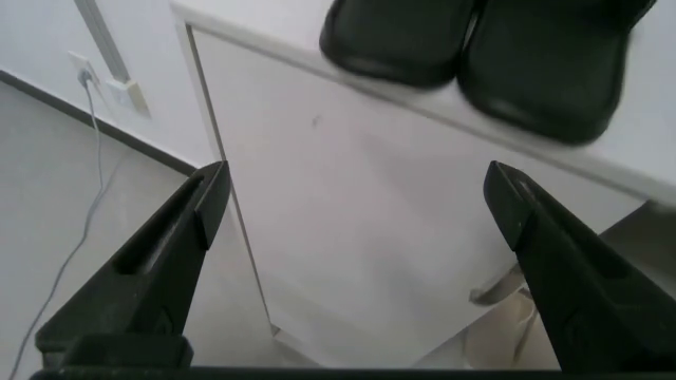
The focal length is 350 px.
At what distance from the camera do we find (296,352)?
2.365 feet

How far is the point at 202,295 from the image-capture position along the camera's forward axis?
30.92 inches

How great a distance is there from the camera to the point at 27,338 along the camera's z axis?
28.62 inches

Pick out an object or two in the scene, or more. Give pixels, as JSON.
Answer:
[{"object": "black slippers", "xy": [476, 42]}]
